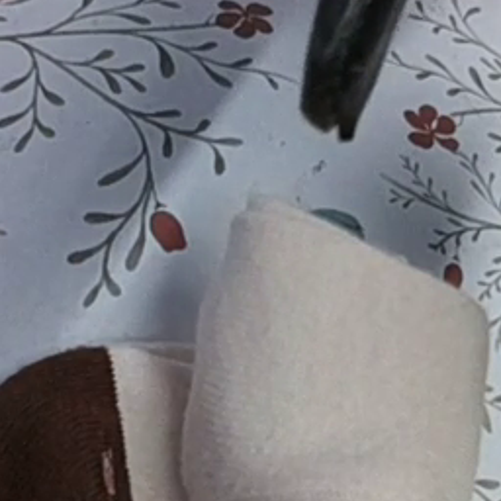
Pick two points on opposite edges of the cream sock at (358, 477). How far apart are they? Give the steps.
Physical size ~ 4.5 cm
Edge pixels: (182, 453), (467, 493)
Apparent size = sqrt((467 - 182)**2 + (493 - 453)**2) = 288 px
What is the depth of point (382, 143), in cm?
17.8
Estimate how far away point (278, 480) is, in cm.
8.6
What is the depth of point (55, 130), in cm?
14.3
